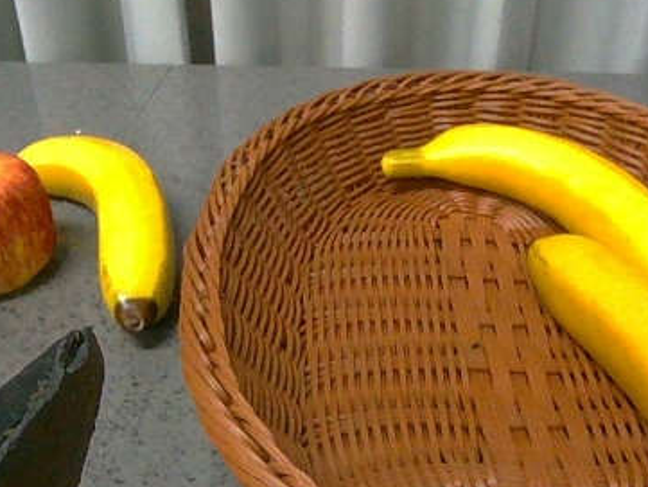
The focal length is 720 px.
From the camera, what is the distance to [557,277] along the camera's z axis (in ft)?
1.043

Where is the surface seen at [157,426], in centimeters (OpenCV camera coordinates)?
(-6.7, 7.3, 29.1)

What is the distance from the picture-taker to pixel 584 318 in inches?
11.89

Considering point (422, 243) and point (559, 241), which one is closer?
point (559, 241)

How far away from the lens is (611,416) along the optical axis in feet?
0.932

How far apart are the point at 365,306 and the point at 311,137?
102mm

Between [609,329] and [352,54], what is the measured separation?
1.332 feet

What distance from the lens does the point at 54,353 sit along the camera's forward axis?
0.300ft

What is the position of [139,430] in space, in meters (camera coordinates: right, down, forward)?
(-0.074, 0.074, 0.290)

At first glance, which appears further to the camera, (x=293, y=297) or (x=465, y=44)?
(x=465, y=44)

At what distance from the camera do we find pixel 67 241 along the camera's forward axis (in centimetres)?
39.3

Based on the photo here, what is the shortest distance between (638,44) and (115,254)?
1.665 feet

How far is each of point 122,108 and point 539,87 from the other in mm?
312

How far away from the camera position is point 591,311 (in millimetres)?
299

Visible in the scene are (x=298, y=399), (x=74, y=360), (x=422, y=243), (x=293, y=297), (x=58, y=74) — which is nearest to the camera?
(x=74, y=360)

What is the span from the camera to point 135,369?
31.7 centimetres

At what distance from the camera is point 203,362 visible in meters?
0.229

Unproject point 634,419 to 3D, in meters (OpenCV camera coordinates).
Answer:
(0.120, 0.068, 0.283)

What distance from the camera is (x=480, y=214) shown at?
39.6cm

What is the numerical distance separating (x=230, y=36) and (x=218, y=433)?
482 millimetres

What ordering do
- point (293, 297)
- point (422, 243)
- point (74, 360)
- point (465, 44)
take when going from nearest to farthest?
point (74, 360) → point (293, 297) → point (422, 243) → point (465, 44)

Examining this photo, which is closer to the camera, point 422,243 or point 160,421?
point 160,421

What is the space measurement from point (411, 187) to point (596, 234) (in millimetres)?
108
